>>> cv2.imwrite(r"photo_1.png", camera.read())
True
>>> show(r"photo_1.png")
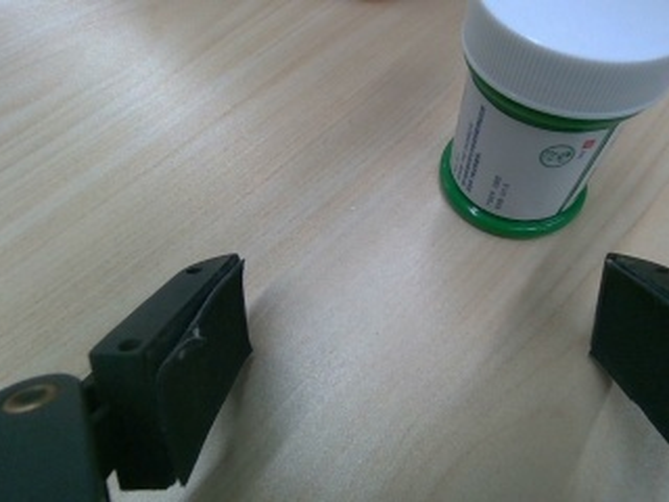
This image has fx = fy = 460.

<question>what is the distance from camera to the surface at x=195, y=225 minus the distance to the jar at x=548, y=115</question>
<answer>It's 4.4 cm deeper.</answer>
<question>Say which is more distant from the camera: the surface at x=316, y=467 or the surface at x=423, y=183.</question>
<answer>The surface at x=423, y=183 lies farther out.</answer>
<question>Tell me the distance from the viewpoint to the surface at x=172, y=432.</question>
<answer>Looks like 6.4 cm.</answer>
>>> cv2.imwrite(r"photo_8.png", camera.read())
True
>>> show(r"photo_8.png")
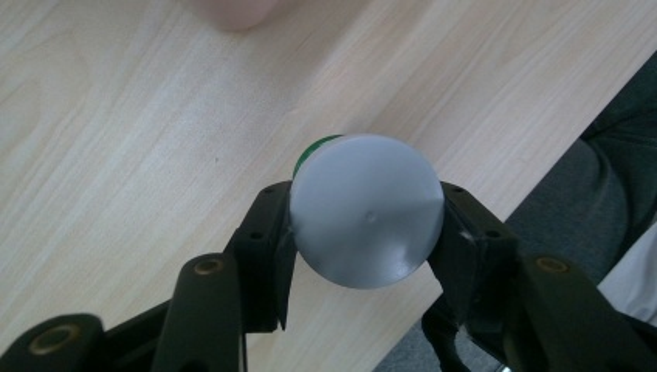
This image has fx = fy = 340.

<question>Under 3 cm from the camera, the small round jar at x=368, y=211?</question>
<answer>no</answer>
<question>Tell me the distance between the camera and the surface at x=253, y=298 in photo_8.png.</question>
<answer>Its depth is about 7.5 cm.</answer>
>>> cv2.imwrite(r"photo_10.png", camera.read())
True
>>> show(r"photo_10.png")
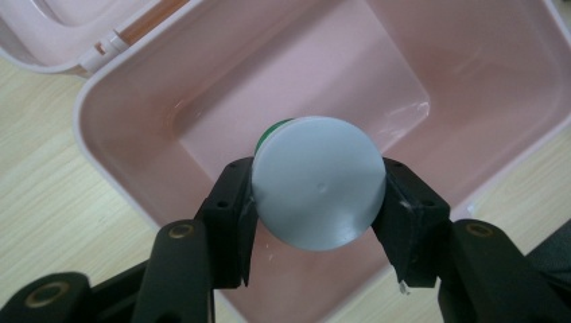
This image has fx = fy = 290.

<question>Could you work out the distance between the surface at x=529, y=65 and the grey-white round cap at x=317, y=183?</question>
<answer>18.0 cm</answer>
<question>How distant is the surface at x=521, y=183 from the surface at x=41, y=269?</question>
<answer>Approximately 46.5 cm.</answer>
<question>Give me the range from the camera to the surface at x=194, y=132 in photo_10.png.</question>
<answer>Somewhere near 25.3 cm.</answer>
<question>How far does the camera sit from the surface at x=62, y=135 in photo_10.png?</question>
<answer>Around 24.0 cm.</answer>
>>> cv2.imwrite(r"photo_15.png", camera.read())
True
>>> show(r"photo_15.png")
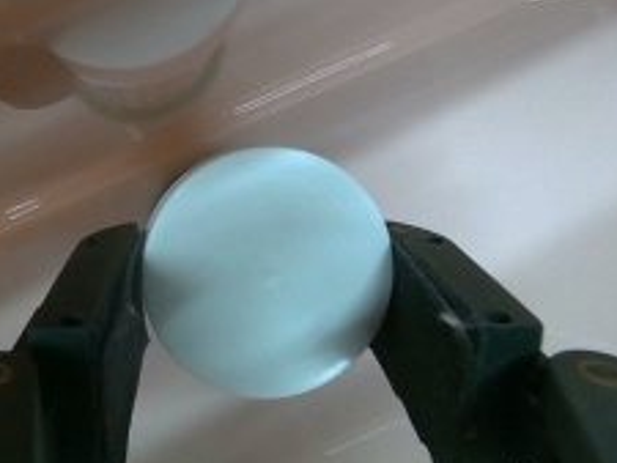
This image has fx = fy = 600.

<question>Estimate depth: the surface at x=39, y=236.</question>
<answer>The depth is 13.6 cm.</answer>
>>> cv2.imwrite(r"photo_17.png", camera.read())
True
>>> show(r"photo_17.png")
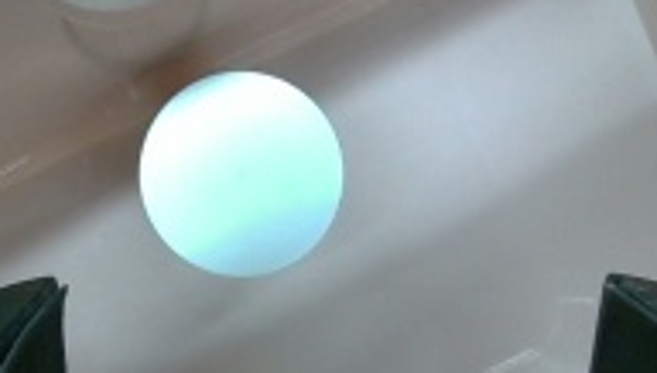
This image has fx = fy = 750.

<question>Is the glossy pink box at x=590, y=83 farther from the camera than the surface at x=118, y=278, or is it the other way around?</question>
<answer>I'd go with the glossy pink box at x=590, y=83.</answer>
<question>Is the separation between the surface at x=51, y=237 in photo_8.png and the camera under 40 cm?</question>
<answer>yes</answer>
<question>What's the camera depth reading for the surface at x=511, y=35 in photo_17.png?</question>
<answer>Approximately 22.0 cm.</answer>
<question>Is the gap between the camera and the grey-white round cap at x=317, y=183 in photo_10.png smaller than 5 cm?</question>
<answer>no</answer>
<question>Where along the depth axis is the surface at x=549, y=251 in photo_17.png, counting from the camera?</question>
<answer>I'd estimate 22.1 cm.</answer>
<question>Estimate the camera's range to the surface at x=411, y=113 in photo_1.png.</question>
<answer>About 13.6 cm.</answer>
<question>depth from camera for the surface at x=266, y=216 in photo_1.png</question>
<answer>Around 12.1 cm.</answer>
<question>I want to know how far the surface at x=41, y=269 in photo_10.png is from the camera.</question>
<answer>25.1 cm.</answer>
